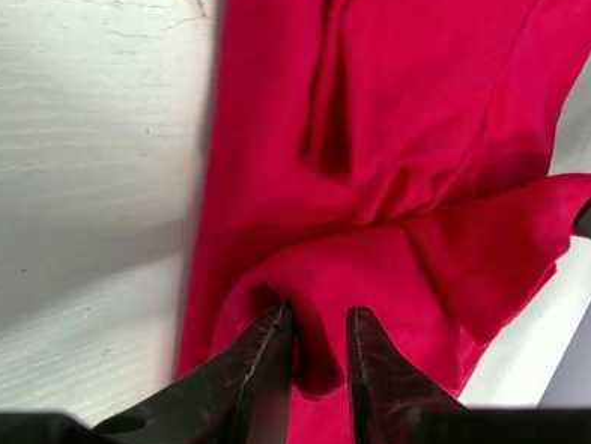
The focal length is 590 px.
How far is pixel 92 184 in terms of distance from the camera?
0.128 m

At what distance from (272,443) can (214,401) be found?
22 millimetres

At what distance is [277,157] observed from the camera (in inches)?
6.00

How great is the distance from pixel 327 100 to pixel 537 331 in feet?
1.507

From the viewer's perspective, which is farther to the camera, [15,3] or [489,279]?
[489,279]

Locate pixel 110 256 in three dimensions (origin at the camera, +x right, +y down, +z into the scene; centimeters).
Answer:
(-4.3, 0.8, 14.1)

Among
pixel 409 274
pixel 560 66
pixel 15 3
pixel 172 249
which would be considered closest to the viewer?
pixel 15 3

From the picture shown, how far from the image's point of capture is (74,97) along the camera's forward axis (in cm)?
11.7

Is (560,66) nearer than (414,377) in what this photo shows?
No

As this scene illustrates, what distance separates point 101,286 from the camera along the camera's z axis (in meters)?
0.143

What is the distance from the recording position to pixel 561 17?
234 mm

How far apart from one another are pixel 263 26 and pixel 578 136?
0.932ft

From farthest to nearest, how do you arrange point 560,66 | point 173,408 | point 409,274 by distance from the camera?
point 560,66 → point 409,274 → point 173,408

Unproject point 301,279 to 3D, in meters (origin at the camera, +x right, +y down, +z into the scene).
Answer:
(0.002, 0.016, 0.164)

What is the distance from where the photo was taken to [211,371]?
9.8 centimetres

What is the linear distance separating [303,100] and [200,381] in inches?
3.17

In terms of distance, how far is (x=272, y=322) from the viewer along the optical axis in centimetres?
12.5

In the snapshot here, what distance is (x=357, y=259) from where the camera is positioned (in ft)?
0.602

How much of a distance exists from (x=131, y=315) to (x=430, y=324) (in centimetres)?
11.3

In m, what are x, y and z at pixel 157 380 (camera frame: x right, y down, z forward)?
(-0.040, 0.046, 0.173)

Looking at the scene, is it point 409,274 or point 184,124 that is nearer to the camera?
point 184,124

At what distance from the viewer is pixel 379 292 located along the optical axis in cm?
19.3
